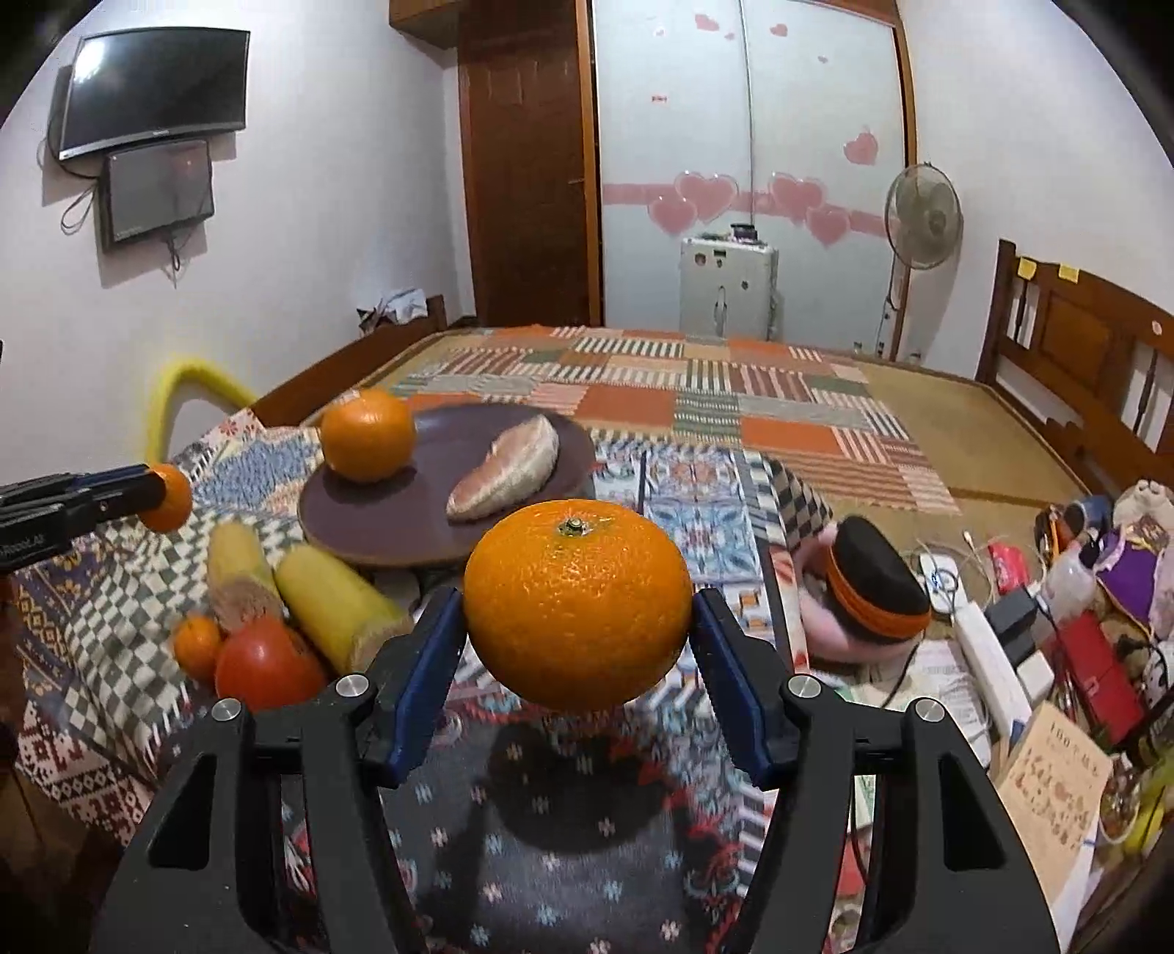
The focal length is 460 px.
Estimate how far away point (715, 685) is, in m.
0.092
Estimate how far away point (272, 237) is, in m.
1.201
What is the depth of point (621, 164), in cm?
166.8
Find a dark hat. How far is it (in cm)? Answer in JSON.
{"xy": [878, 601], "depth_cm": 30.2}
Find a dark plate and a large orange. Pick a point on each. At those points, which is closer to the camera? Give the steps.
Dark plate: at (389, 525), depth ≈ 25.4 cm
Large orange: at (577, 591), depth ≈ 10.2 cm
Depths: 10.2 < 25.4
Closer to the camera: large orange
